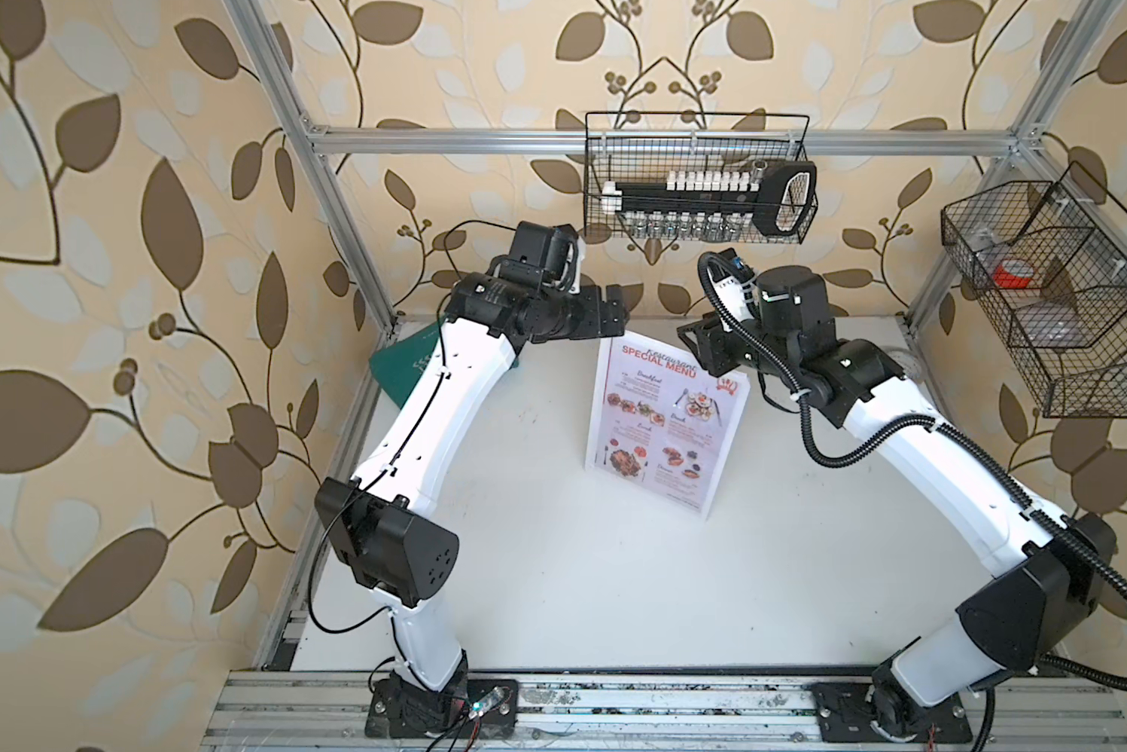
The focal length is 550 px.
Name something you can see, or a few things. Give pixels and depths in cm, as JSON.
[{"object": "red lidded container", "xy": [1011, 274], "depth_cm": 82.2}, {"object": "clear plastic container", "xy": [1044, 326], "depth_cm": 73.9}, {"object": "black socket holder set", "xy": [775, 198], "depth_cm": 85.8}, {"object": "aluminium frame crossbar", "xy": [313, 140], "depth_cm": 93.0}]
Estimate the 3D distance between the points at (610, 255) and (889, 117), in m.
0.547
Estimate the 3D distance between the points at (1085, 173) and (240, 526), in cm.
131.2
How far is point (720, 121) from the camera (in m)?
0.922
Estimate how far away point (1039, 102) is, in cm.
86.7
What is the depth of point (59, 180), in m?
0.547
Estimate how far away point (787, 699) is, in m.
0.764
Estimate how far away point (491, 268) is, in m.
0.601
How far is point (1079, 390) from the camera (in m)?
0.653
